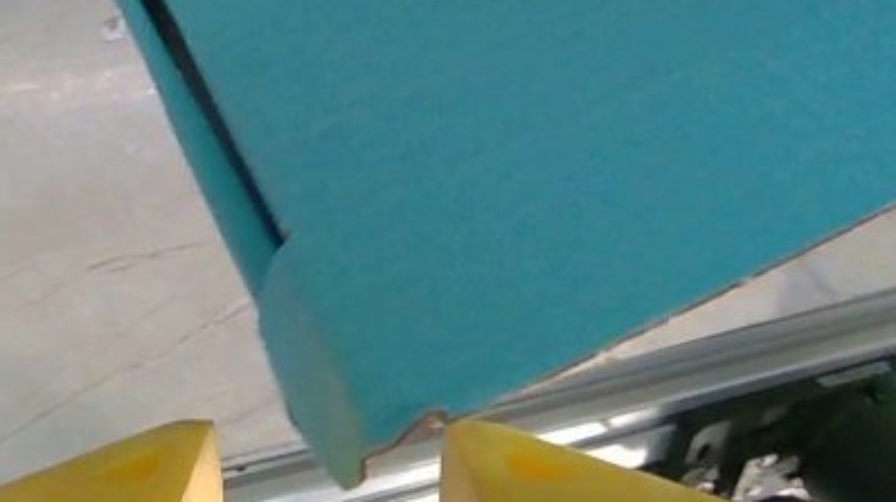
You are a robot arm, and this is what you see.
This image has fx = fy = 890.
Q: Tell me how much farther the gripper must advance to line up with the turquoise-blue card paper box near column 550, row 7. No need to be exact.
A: 4cm
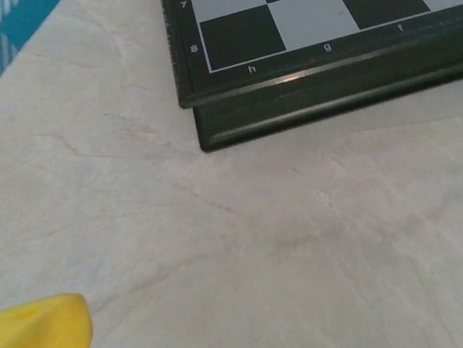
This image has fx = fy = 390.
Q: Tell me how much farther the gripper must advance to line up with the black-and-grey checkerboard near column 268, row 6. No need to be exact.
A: 17cm
